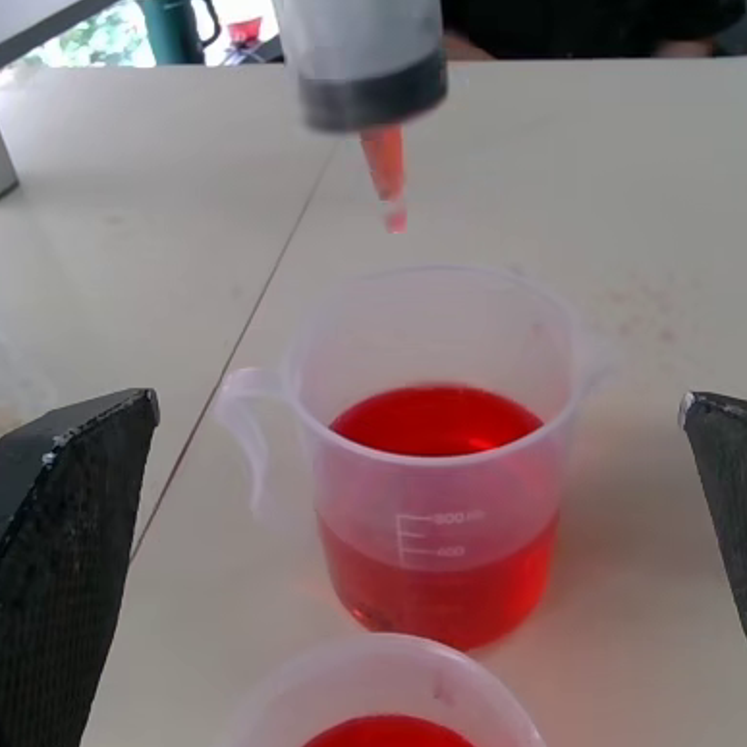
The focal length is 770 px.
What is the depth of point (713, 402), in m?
0.091
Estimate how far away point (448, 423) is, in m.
0.284
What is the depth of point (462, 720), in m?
0.193
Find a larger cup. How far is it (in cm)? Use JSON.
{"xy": [437, 541], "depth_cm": 22.7}
